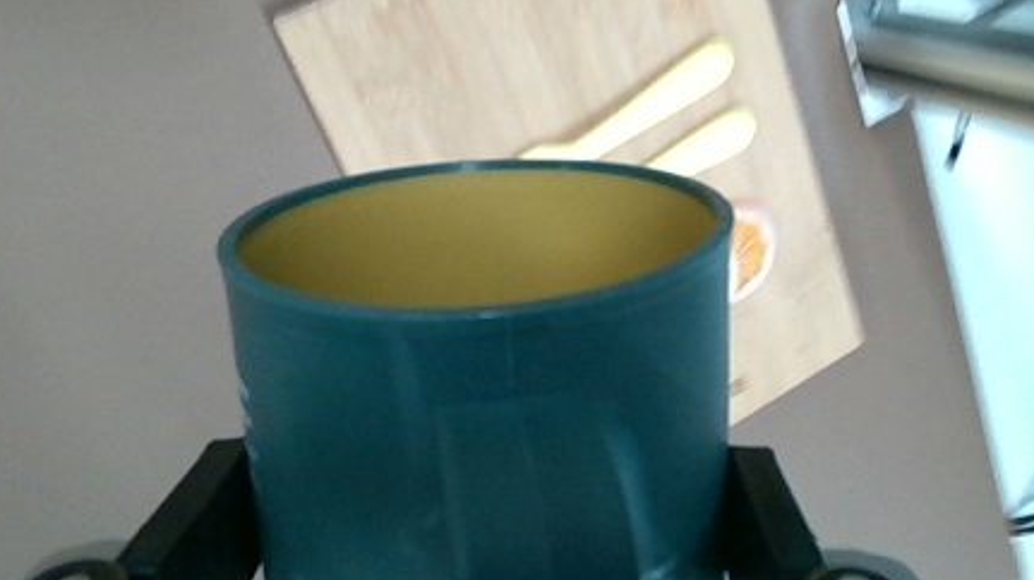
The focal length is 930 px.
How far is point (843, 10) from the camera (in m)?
0.533
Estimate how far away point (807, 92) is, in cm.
53.9
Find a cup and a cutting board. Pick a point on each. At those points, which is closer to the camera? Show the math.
Cup: pixel (481, 346), depth ≈ 10.4 cm
Cutting board: pixel (490, 46), depth ≈ 44.8 cm
Depths: 10.4 < 44.8
Closer to the camera: cup
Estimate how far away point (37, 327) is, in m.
0.418
